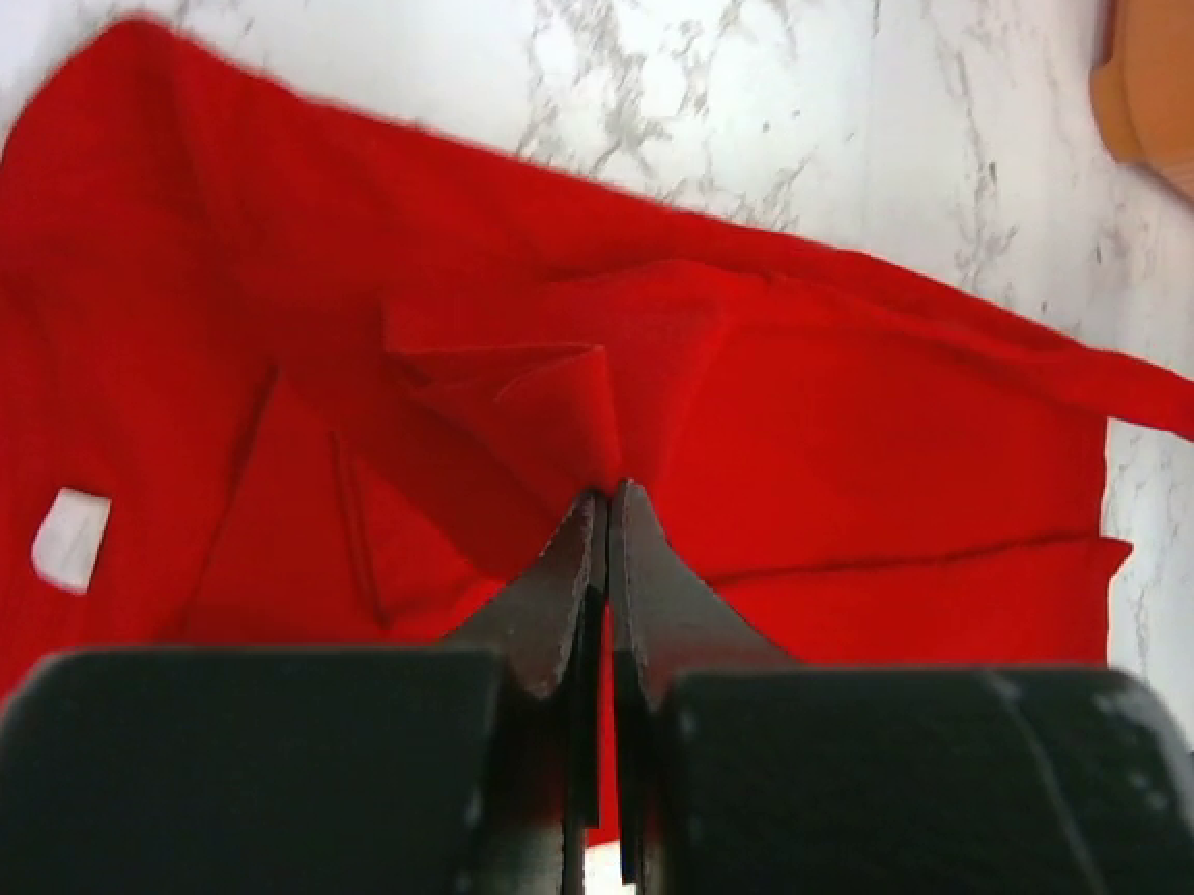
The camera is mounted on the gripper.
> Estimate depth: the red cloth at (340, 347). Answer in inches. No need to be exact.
11 inches
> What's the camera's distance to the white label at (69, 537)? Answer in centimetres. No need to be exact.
23 centimetres
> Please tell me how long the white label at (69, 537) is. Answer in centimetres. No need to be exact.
3 centimetres
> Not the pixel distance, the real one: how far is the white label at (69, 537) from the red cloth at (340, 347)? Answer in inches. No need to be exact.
4 inches
